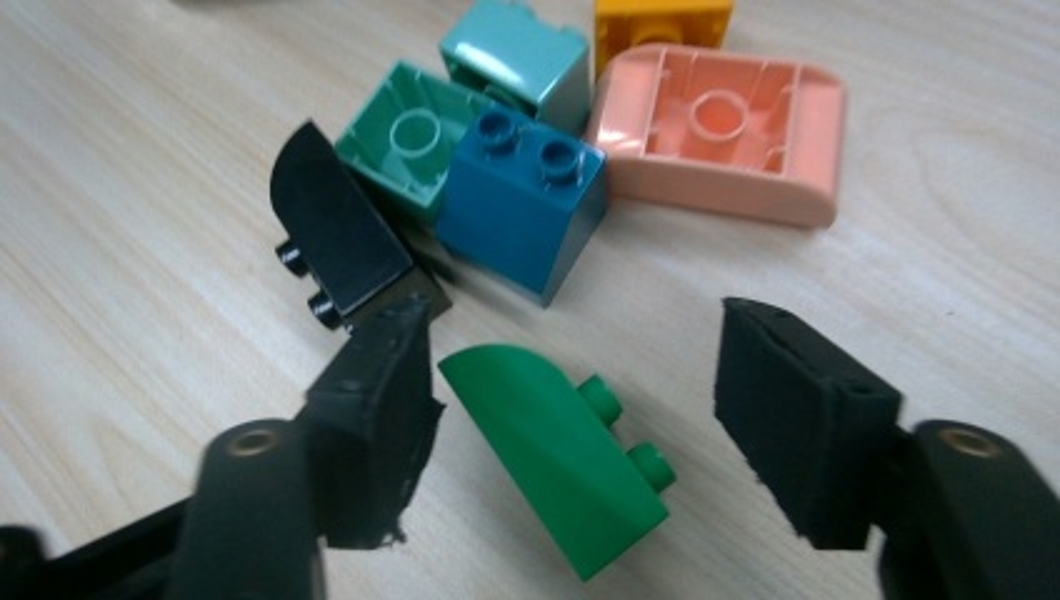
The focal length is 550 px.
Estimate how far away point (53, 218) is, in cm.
16.7
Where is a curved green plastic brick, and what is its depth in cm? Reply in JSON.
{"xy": [591, 486], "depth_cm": 9.6}
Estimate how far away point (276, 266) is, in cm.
15.4
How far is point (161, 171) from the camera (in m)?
0.168
